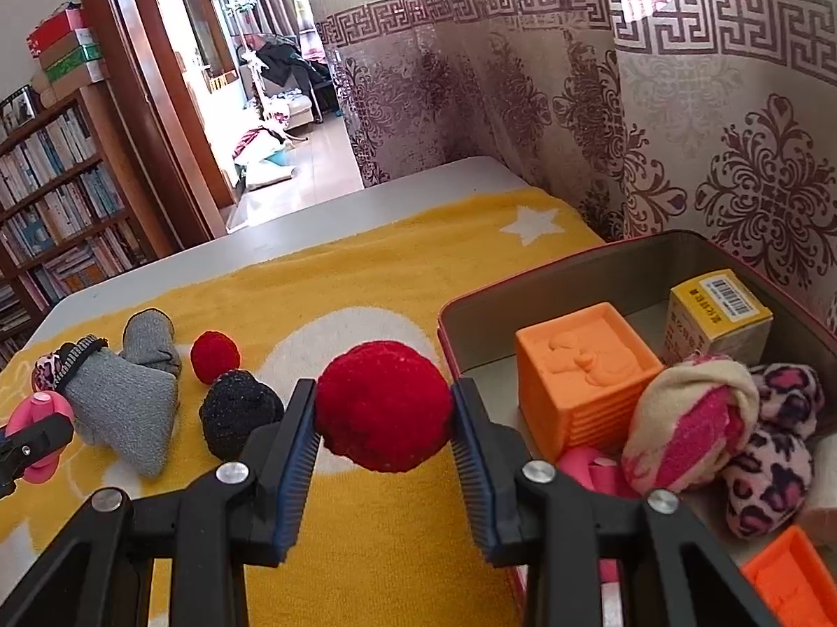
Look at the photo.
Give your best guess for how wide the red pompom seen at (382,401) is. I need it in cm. Around 3.5 cm, I'd say.
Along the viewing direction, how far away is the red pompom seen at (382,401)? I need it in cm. Close to 10.4 cm.
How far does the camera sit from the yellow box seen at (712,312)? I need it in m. It's roughly 0.164 m from the lens.
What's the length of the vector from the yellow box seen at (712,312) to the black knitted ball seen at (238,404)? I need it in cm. roughly 26.0 cm
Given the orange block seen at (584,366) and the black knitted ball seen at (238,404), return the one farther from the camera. The black knitted ball is further.
